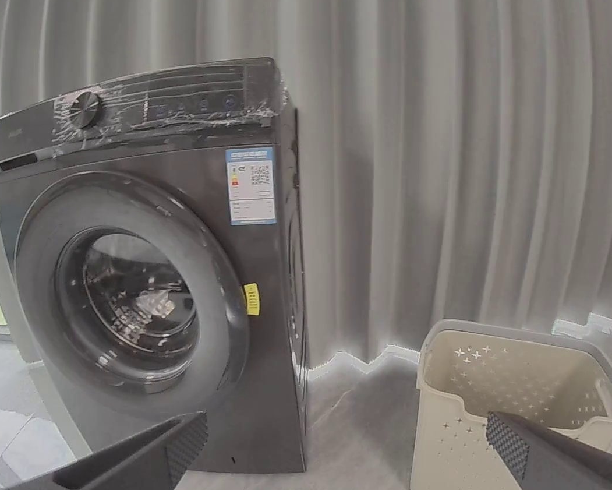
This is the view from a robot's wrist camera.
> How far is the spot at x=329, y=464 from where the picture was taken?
roughly 25.0 in
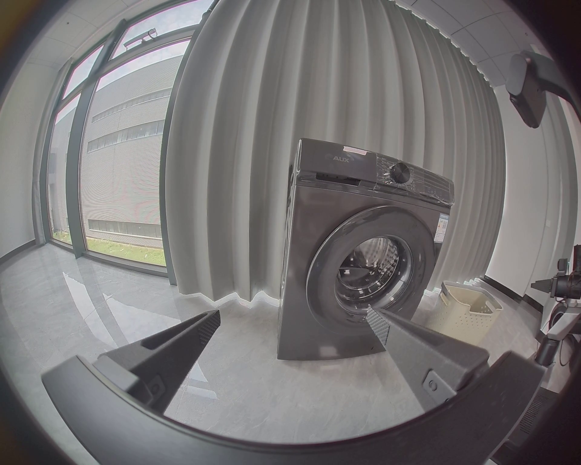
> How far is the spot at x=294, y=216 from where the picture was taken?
roughly 16.1 in
